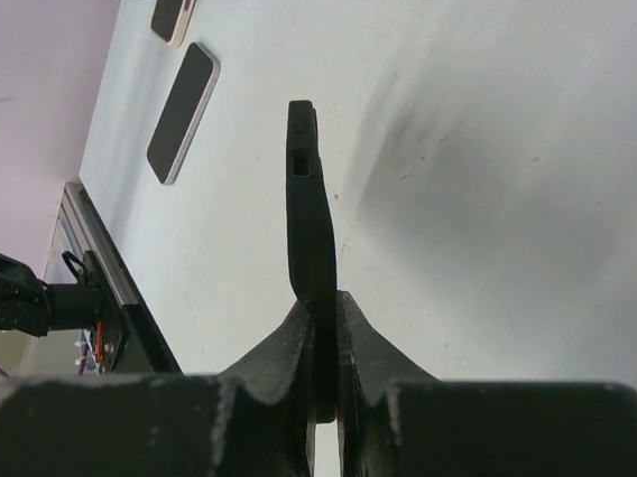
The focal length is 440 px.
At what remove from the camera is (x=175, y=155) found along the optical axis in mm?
476

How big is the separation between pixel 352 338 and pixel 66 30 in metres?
0.794

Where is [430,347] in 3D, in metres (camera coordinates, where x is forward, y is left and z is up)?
(0.242, -0.062, -0.061)

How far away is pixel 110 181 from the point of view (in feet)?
2.118

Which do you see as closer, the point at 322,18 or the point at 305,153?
the point at 305,153

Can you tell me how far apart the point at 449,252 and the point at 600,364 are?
0.290ft

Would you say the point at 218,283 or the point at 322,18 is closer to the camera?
the point at 322,18

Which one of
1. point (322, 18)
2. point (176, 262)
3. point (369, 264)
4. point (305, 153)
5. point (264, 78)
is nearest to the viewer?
point (305, 153)

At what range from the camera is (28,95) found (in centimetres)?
70.9

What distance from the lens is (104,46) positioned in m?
0.730

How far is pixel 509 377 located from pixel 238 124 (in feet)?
1.018

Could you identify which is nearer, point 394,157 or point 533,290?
point 533,290

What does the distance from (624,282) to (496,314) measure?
0.058 metres

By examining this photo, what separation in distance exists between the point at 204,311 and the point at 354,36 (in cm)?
27.7

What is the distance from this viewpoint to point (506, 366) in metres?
0.210

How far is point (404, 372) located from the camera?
0.258 ft

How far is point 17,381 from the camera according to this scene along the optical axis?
0.119 ft

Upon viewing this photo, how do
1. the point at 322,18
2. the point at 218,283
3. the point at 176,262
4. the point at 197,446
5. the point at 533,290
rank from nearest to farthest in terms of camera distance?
the point at 197,446
the point at 533,290
the point at 322,18
the point at 218,283
the point at 176,262

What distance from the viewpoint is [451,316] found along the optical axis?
0.234 meters

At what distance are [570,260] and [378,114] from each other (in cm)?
14.8

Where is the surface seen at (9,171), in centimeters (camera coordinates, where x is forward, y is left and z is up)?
(75.2, 52.3, 11.3)

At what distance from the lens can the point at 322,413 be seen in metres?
0.124

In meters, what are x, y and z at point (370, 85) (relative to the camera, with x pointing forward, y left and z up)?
(0.291, -0.035, 0.101)
